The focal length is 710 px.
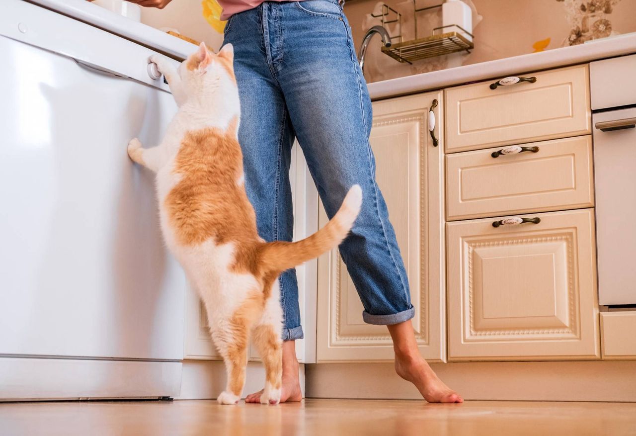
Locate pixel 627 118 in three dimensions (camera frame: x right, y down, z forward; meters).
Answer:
(0.76, -0.24, 1.73)

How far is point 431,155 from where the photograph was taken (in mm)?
1987

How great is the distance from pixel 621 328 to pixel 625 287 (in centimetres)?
10

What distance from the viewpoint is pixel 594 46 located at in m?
1.79

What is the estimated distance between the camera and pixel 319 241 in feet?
4.08

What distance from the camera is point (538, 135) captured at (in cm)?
186

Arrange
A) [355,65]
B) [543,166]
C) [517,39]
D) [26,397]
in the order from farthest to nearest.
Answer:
[517,39]
[543,166]
[355,65]
[26,397]

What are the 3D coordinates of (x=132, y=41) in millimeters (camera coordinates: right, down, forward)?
(-407, -389, 1554)

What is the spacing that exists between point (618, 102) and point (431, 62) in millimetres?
979

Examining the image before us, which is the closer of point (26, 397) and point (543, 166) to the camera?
point (26, 397)

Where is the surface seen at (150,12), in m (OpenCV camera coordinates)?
(-0.58, -0.71, 2.45)

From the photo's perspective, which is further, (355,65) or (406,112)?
(406,112)

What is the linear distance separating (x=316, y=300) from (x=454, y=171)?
56 centimetres

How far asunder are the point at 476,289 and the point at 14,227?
116cm

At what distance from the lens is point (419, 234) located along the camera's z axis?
198 cm

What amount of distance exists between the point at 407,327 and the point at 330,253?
0.61m

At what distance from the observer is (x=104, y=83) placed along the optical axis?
146cm

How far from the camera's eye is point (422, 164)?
200 cm

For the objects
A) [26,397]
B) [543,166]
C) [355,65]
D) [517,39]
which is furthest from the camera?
[517,39]

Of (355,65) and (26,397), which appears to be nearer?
(26,397)

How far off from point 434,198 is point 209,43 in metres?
0.93

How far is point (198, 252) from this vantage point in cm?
129

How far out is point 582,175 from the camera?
1784 mm
